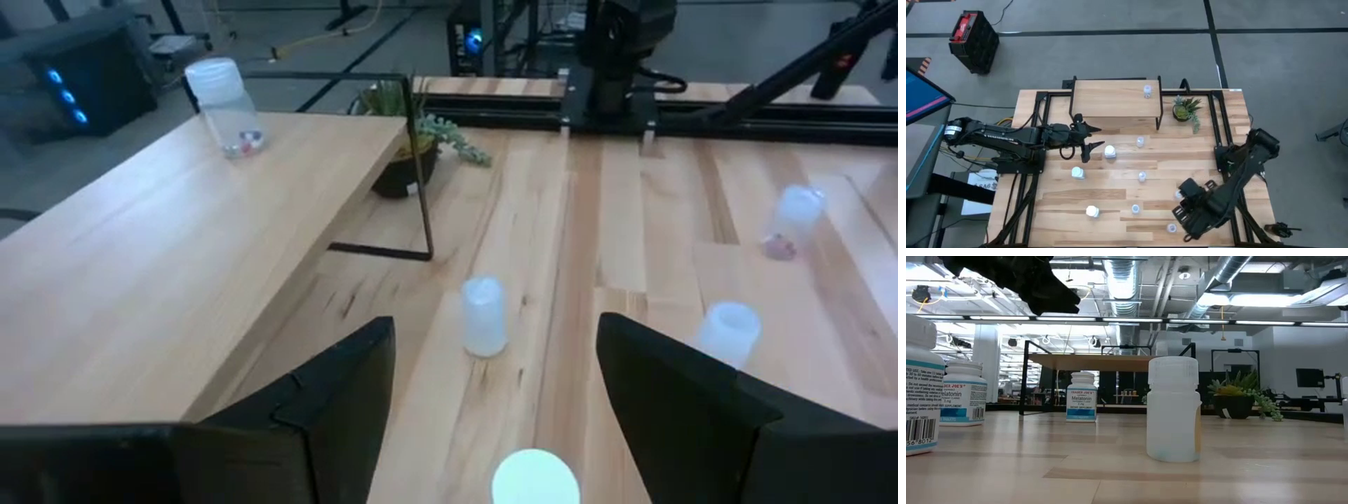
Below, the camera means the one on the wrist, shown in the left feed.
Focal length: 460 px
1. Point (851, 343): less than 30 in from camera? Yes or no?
yes
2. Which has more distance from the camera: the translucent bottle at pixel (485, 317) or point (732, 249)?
point (732, 249)
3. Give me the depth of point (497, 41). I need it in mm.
2492
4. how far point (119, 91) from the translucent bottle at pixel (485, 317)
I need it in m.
3.665
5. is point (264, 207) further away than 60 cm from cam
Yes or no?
no
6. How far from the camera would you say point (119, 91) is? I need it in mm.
2993
